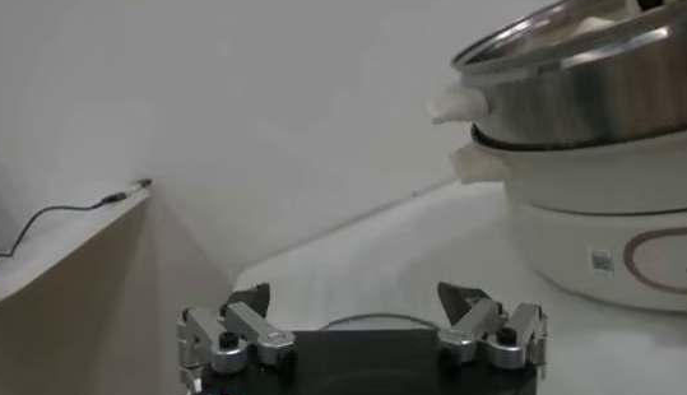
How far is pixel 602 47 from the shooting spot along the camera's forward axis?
0.246 m

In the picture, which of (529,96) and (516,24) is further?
(516,24)

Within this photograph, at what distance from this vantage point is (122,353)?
834mm

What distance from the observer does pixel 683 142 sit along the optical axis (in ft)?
0.818

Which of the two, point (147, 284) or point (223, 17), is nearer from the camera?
point (223, 17)

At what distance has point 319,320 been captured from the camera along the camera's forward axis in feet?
1.654

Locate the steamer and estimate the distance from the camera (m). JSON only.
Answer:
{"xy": [609, 83], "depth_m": 0.253}

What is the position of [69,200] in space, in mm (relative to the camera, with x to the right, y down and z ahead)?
(-498, 6, 742)

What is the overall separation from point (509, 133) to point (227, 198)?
52.8 cm

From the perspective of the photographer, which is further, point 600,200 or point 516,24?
point 516,24

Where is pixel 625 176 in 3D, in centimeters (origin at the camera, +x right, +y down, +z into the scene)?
(18.5, -1.4, 27.7)

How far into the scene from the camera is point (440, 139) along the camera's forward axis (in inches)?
27.89

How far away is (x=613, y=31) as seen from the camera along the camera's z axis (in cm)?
24.1

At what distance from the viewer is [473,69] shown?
13.07 inches

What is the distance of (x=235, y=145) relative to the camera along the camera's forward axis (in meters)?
0.708

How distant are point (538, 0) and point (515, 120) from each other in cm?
43.3

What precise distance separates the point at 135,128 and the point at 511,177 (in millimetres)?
610

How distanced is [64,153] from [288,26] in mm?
450
